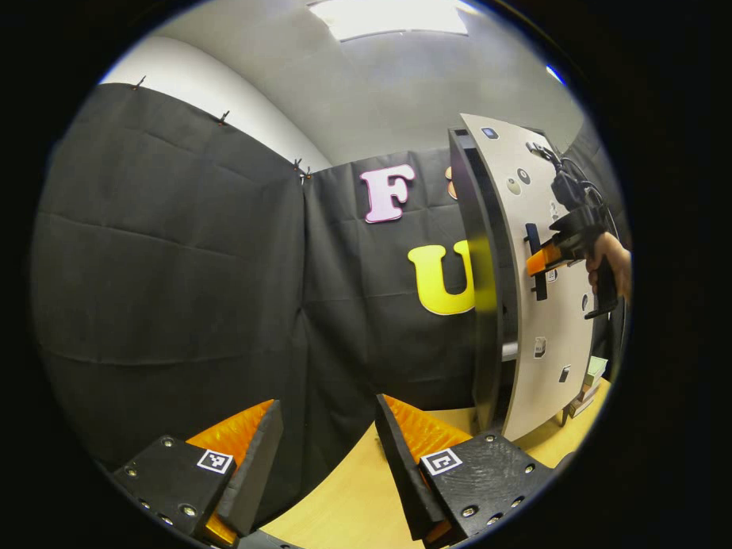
1. Give me the range from the camera to pixel column 310, row 127. Answer in meters. Roughly is fine.
about 2.7 m
2. Give me the range from the camera to pixel column 279, row 285. Answer in meters. Roughly is fine.
about 1.1 m
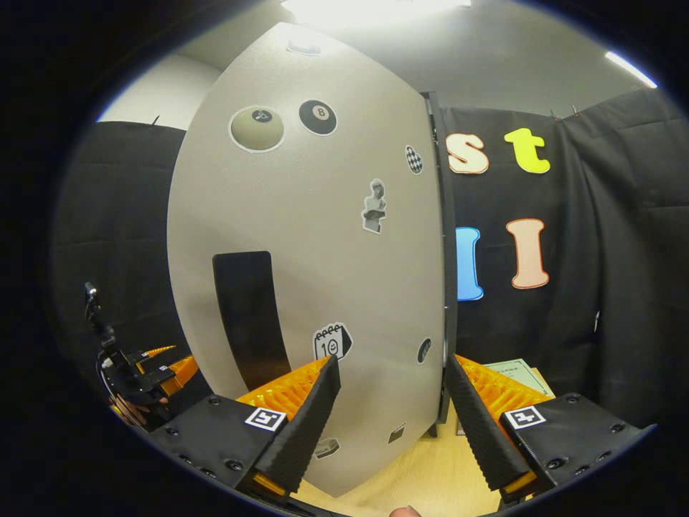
3. Give me the range from the camera to the cabinet door near column 318, row 273. Answer in meters. Roughly is fine.
about 0.2 m
4. Give me the range from the camera to pixel column 486, row 341. Answer in meters. Roughly is fine.
about 0.7 m
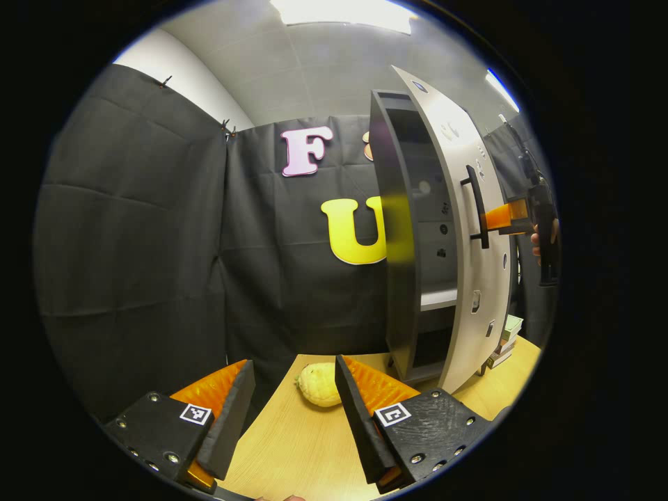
5. Give me the range from the camera to the tall dark cabinet near column 396, row 229. Answer in meters. Roughly is fine.
about 0.6 m
6. Give me the range from the camera to pixel column 365, row 210. Answer in meters. Roughly is fine.
about 1.0 m
